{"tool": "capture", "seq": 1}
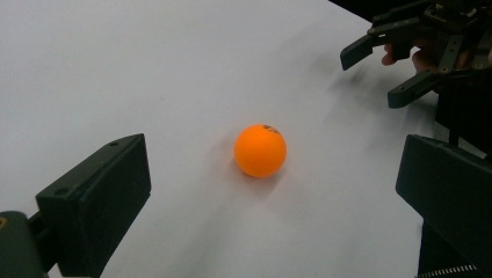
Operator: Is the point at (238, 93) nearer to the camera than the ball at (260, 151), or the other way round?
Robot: the ball at (260, 151)
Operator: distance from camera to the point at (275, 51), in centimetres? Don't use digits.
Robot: thirty-two centimetres
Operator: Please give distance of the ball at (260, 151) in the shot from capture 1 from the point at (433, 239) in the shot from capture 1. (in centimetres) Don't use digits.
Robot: seventeen centimetres
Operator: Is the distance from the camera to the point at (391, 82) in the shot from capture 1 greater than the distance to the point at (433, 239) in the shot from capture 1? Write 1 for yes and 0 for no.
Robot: 1
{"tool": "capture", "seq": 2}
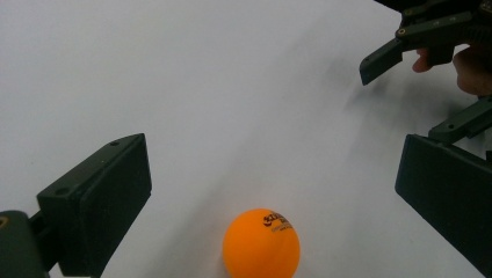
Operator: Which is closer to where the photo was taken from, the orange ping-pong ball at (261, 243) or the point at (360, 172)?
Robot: the orange ping-pong ball at (261, 243)
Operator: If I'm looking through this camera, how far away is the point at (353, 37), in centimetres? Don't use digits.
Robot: thirty-one centimetres
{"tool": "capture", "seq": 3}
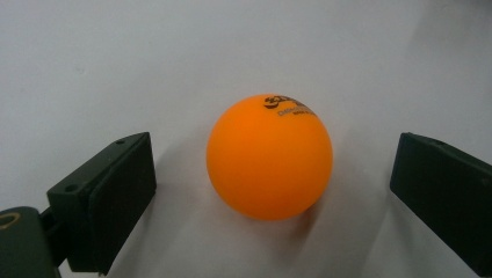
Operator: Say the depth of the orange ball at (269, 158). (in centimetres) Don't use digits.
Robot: seven centimetres
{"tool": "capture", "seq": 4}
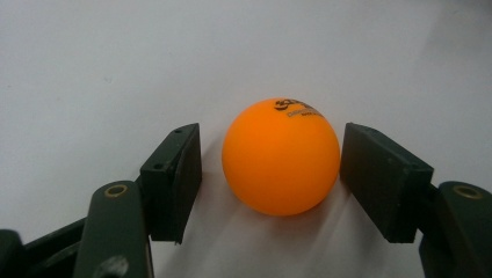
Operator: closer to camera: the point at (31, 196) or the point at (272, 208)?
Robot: the point at (272, 208)
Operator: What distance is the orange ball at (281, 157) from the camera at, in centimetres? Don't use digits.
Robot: seven centimetres
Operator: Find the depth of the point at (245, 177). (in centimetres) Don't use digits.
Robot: eight centimetres
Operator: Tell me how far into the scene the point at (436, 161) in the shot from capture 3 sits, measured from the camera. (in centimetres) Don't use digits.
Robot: seven centimetres
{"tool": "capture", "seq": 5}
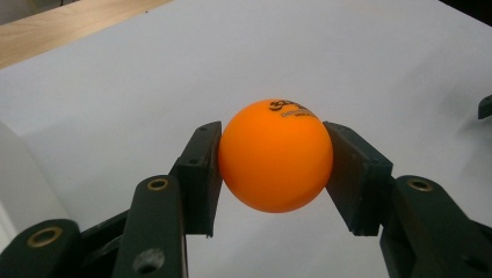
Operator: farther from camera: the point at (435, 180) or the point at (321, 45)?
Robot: the point at (321, 45)
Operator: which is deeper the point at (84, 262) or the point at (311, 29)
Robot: the point at (311, 29)
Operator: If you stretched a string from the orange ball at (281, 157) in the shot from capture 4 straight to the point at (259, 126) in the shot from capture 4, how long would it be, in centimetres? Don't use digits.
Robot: one centimetre
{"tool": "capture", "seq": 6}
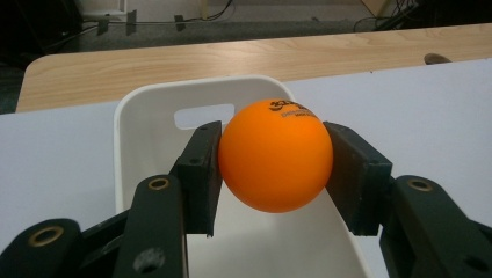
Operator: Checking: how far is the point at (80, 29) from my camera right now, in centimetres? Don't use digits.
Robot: one hundred forty-eight centimetres
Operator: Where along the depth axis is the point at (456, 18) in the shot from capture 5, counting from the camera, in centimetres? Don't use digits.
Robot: thirty-nine centimetres
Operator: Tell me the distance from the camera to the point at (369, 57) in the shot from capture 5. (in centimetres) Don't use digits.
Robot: thirty-three centimetres
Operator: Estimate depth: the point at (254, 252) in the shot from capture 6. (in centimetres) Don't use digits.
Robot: nineteen centimetres
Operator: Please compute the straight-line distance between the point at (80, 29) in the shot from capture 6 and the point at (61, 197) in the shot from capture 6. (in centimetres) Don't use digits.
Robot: one hundred sixty-eight centimetres
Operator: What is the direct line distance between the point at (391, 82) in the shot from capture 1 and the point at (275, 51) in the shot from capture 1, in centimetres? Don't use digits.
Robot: seventeen centimetres
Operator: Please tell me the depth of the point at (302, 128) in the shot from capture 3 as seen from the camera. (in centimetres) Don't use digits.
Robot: seven centimetres
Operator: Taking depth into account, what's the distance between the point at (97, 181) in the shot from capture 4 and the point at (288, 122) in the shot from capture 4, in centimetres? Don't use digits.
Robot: eight centimetres
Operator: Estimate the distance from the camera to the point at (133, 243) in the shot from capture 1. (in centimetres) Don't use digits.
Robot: fifteen centimetres
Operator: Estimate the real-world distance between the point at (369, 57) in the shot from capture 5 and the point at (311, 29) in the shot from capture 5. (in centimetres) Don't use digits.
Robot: nine centimetres
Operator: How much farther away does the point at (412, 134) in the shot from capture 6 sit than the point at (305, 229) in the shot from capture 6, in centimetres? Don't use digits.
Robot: twelve centimetres
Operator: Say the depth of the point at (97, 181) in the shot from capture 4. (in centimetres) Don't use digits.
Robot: eleven centimetres
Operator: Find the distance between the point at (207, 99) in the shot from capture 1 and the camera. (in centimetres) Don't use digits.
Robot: twenty-four centimetres
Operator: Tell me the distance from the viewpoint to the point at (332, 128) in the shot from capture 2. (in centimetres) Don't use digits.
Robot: twenty-two centimetres
